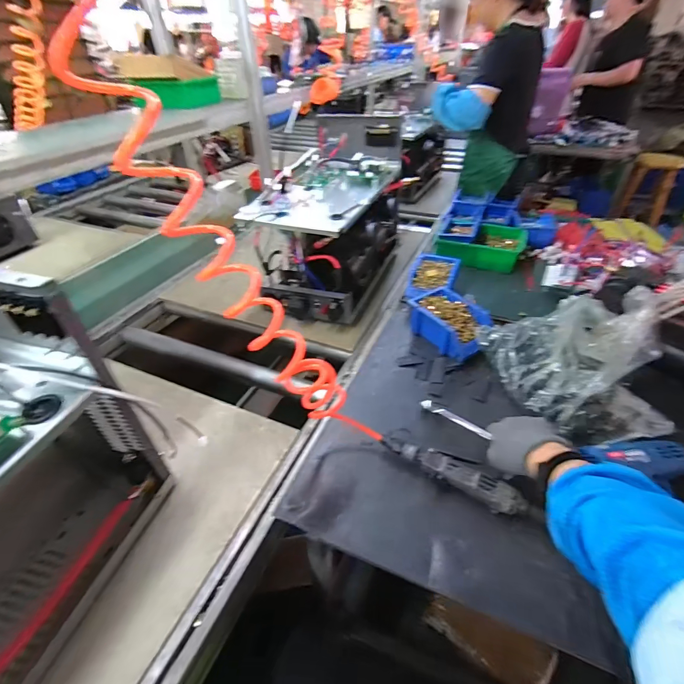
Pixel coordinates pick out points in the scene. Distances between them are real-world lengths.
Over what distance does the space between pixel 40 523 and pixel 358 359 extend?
0.598m

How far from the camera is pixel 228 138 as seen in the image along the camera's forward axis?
2011 mm

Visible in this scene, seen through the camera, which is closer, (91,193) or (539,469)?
(539,469)

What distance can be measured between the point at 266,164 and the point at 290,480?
121.0 cm

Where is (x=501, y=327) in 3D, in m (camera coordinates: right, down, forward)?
(0.330, -0.029, 0.769)

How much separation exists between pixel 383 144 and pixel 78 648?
1181 millimetres

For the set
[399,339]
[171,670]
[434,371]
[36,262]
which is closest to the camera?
[171,670]

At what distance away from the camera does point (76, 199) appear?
1.755 m

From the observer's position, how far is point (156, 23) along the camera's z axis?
1.122 meters

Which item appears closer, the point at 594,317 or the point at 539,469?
the point at 539,469

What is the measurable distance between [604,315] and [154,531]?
0.816 meters

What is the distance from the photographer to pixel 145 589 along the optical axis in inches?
19.36

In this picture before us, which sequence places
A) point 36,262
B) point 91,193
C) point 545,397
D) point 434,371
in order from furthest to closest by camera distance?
point 91,193
point 36,262
point 434,371
point 545,397

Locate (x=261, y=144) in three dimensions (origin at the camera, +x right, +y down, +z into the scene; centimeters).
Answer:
(-29.2, -72.0, 135.5)

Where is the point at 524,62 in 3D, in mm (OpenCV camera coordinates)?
(628, -963, 1279)

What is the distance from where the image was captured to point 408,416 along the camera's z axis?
70.0 cm

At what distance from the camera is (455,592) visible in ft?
1.552

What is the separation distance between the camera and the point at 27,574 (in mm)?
508

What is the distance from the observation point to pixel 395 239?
119.1cm

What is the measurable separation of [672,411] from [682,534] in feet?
1.707

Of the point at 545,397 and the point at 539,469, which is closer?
the point at 539,469

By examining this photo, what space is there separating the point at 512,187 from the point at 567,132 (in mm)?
1113

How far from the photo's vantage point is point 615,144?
6.713 feet
